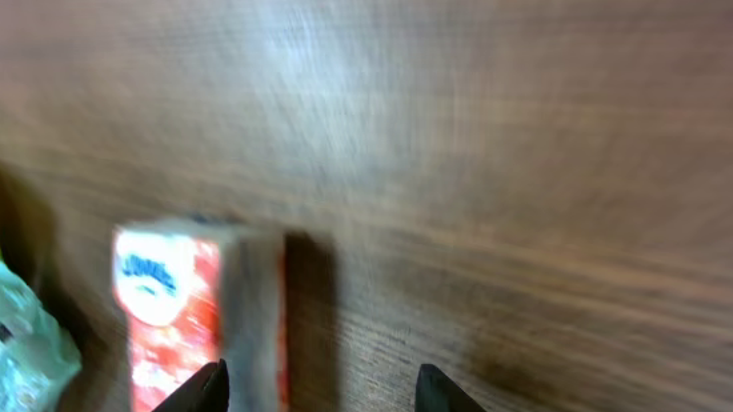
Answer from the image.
Do you know how far the fingertips are from the green snack bag at (24,354)? A rough figure will do.
16 centimetres.
